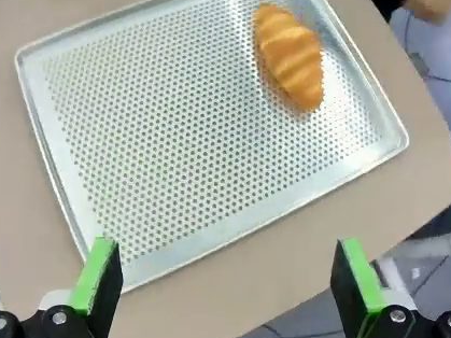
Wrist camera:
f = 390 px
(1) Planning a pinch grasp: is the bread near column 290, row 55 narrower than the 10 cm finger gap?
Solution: yes
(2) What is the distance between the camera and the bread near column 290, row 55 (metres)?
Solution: 0.427 m
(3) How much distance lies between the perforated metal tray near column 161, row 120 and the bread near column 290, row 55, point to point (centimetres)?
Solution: 16.1 cm
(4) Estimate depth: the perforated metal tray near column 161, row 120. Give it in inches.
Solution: 16.9 in
